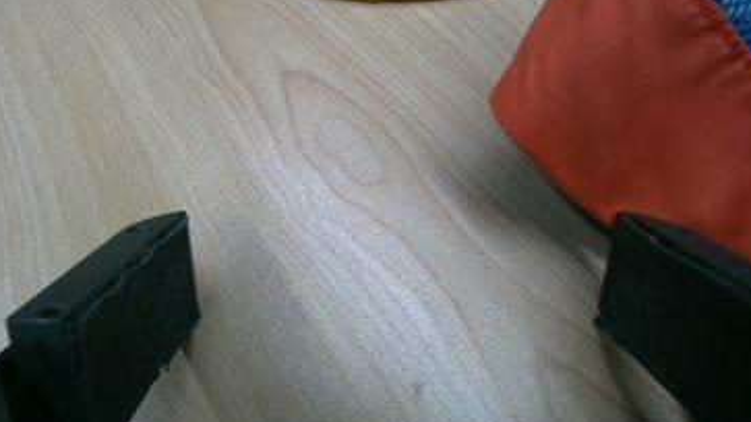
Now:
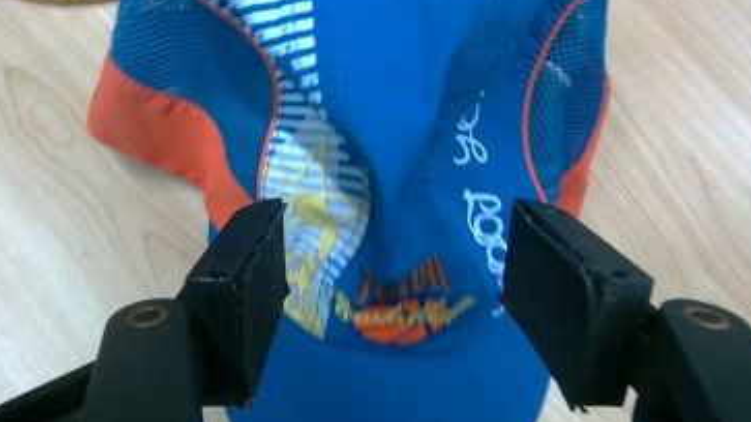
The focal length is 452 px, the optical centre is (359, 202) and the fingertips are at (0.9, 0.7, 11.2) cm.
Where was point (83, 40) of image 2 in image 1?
[400, 42]
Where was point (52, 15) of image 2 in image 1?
[355, 13]
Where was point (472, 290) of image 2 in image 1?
out of view
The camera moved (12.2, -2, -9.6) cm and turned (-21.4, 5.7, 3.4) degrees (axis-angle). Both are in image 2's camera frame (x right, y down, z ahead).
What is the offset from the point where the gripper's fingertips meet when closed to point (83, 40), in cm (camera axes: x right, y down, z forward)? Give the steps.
Match in image 1: (400, 42)
Lens distortion: small
Corrected for the turn = (400, 42) rotated by (21.4, -5.7, -3.4) degrees = (341, -190)
Shift in x = 341 - 83 = 258 px
Pixels from centre = 341 - 359 = -18 px
Depth = (focal length × move right - pixels from centre × move ahead) / shift = (452 × 12.2 - (-18) × (-9.6)) / 258 = (5514.4 - 172.8) / 258 = 5341.6 / 258 = 20.7 cm
Right of the camera ≈ -12.8 cm
Down from the camera ≈ -7.5 cm
Offset = (right, down, depth) - fingertips = (-12.8, -7.5, 20.7) - (0.9, 0.7, 11.2) = (-13.7, -8.2, 9.5) cm
Between the fingers? no
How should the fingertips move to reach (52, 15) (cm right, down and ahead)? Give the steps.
Match in image 1: (355, 13)
Lens distortion: small
Corrected for the turn = (355, 13) rotated by (21.4, -5.7, -3.4) degrees = (281, -237)
Shift in y = -237 - 15 = -252 px
Pixels from centre = -237 - 202 = -439 px
Depth = (focal length × move down - pixels from centre × move ahead) / shift = (452 × (-2) - (-439) × (-9.6)) / (-252) = (-904 - 4214.4) / (-252) = -5118.4 / (-252) = 20.3 cm
Right of the camera ≈ -13.9 cm
Down from the camera ≈ -8.5 cm
Offset = (right, down, depth) - fingertips = (-13.9, -8.5, 20.3) - (0.9, 0.7, 11.2) = (-14.8, -9.2, 9.1) cm
Between the fingers? no
